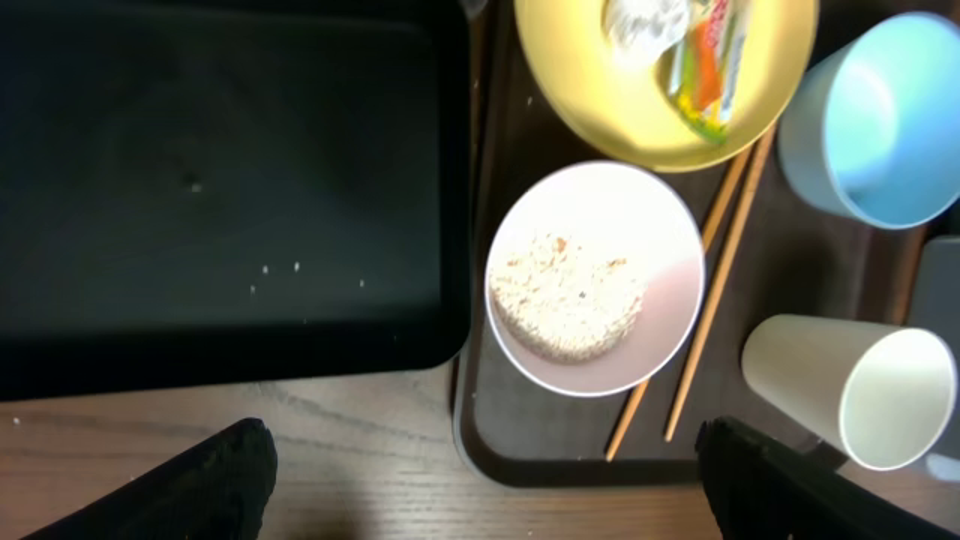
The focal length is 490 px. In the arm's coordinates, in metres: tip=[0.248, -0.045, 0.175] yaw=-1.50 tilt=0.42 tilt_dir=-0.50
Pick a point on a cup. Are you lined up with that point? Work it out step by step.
Cup: at (867, 143)
Where the gripper would land: (404, 298)
Error right in the picture ≈ 0.305 m
Error up in the picture ≈ 0.099 m
Picture right, in the arm's axes = (cos(yaw), sin(yaw)) = (cos(-1.50), sin(-1.50)) = (0.071, -0.997)
Picture up, in the arm's axes = (-sin(yaw), cos(yaw)) = (0.997, 0.071)
Move = error right × picture right + error up × picture up = 0.305 × (0.071, -0.997) + 0.099 × (0.997, 0.071) = (0.120, -0.297) m
Target = tip + move = (0.248, -0.045) + (0.120, -0.297) = (0.368, -0.342) m
Length of the move = √(0.120² + (-0.297)²) = 0.320 m
Lined up (within 0.02 m)? 0.320 ≥ 0.02, so no
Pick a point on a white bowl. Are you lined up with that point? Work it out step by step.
White bowl: at (605, 195)
Where the gripper would land: (404, 298)
Error right in the picture ≈ 0.107 m
Error up in the picture ≈ 0.058 m
Picture right, in the arm's axes = (cos(yaw), sin(yaw)) = (cos(-1.50), sin(-1.50)) = (0.071, -0.997)
Picture up, in the arm's axes = (-sin(yaw), cos(yaw)) = (0.997, 0.071)
Move = error right × picture right + error up × picture up = 0.107 × (0.071, -0.997) + 0.058 × (0.997, 0.071) = (0.065, -0.103) m
Target = tip + move = (0.248, -0.045) + (0.065, -0.103) = (0.313, -0.148) m
Length of the move = √(0.065² + (-0.103)²) = 0.122 m
Lined up (within 0.02 m)? 0.122 ≥ 0.02, so no
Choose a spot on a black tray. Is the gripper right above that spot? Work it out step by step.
Black tray: at (234, 140)
Where the gripper would land: (404, 298)
Error right in the picture ≈ -0.083 m
Error up in the picture ≈ 0.082 m
Picture right, in the arm's axes = (cos(yaw), sin(yaw)) = (cos(-1.50), sin(-1.50)) = (0.071, -0.997)
Picture up, in the arm's axes = (-sin(yaw), cos(yaw)) = (0.997, 0.071)
Move = error right × picture right + error up × picture up = -0.083 × (0.071, -0.997) + 0.082 × (0.997, 0.071) = (0.076, 0.089) m
Target = tip + move = (0.248, -0.045) + (0.076, 0.089) = (0.324, 0.044) m
Length of the move = √(0.076² + 0.089²) = 0.117 m
Lined up (within 0.02 m)? 0.117 ≥ 0.02, so no
